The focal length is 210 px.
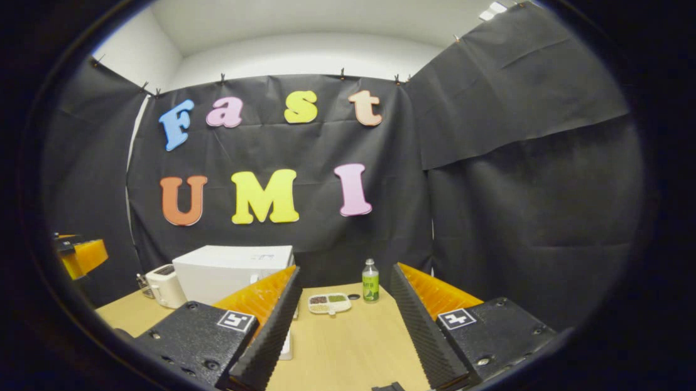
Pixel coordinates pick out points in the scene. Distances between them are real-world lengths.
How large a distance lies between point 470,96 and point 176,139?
1.529 metres

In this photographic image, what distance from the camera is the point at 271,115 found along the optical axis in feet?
3.165

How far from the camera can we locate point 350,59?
3.848ft

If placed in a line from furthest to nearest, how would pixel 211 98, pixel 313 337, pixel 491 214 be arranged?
pixel 211 98
pixel 491 214
pixel 313 337

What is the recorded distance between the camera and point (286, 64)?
3.450 feet

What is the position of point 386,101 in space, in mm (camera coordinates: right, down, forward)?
(241, -655, 1100)

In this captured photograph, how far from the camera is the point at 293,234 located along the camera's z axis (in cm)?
92.6

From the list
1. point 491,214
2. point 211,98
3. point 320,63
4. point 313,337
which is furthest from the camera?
point 320,63

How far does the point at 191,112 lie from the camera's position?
794 millimetres

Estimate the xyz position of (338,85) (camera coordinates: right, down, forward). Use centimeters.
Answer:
(-5.3, -77.3, 106.9)

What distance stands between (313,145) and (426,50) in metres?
1.663

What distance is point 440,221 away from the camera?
37.90 inches

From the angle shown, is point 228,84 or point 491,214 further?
point 228,84

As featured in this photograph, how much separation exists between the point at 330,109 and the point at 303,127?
0.662ft

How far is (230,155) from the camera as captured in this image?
2.934ft

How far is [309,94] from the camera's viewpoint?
3.343 feet

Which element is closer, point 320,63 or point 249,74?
point 249,74

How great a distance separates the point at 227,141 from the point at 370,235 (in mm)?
934

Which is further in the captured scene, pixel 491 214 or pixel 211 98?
pixel 211 98

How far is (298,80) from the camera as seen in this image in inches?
39.86

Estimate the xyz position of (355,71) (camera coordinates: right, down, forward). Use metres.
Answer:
(0.066, -0.985, 1.158)

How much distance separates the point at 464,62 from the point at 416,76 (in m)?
0.417

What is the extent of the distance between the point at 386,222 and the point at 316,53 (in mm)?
1430
